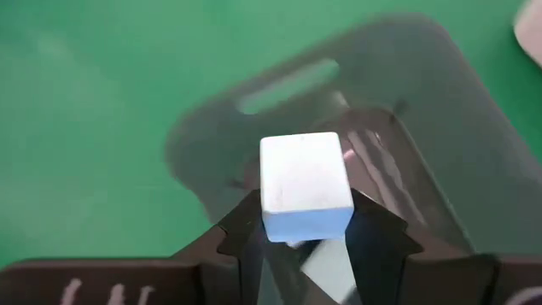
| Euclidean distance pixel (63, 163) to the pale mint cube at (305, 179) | 25.2 cm. |
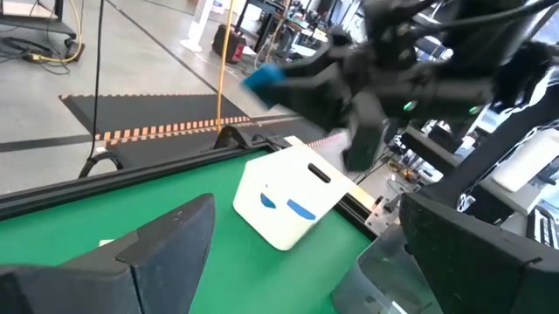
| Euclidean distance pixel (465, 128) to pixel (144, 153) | 175.6 cm. |
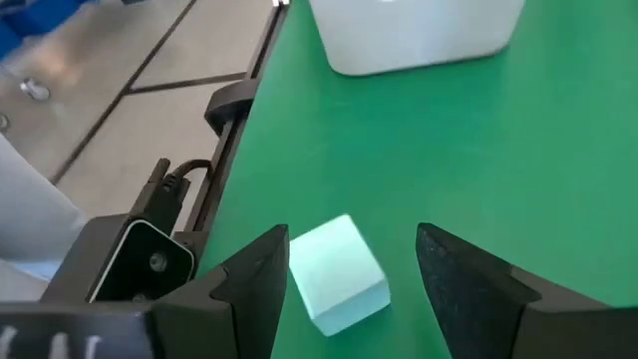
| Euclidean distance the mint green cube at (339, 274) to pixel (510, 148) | 11.6 cm. |
